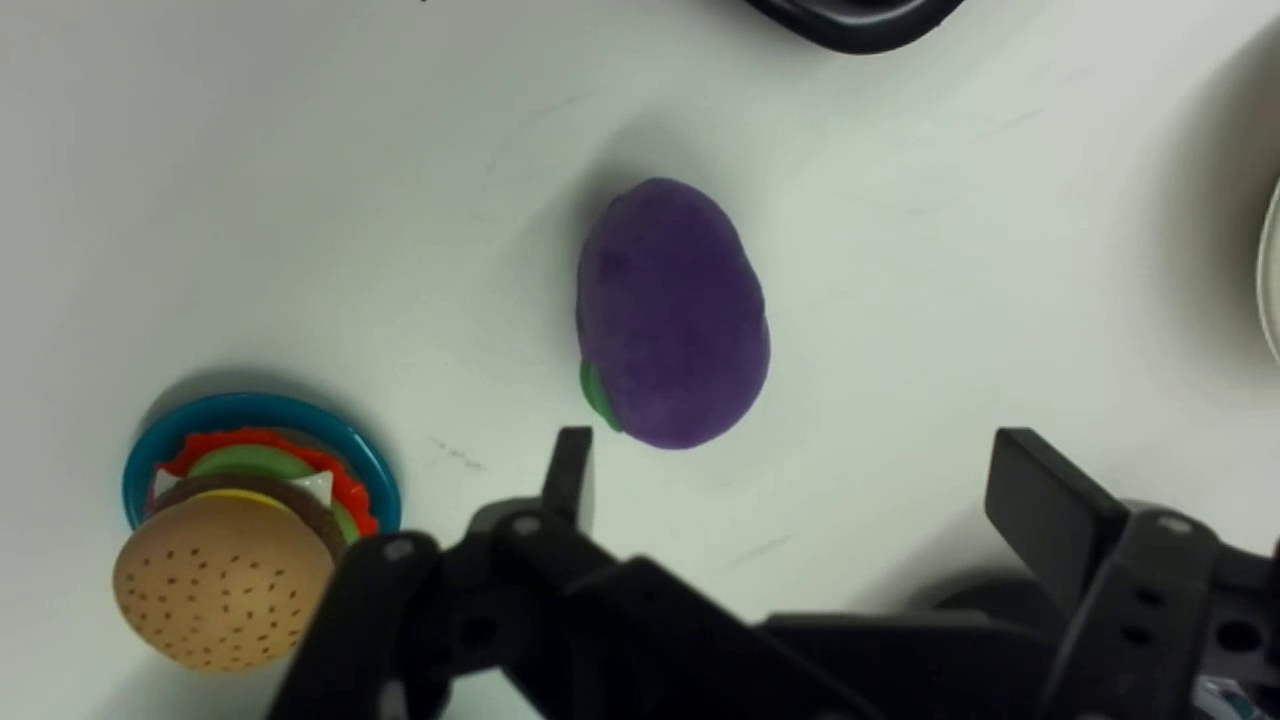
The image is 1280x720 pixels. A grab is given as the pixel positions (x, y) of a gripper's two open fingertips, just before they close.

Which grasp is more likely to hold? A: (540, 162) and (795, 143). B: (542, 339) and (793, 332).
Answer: B

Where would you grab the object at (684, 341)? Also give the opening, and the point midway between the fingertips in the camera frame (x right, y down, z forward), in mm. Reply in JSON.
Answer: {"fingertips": [[545, 313], [792, 307]], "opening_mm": 80, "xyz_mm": [9, -17, 237]}

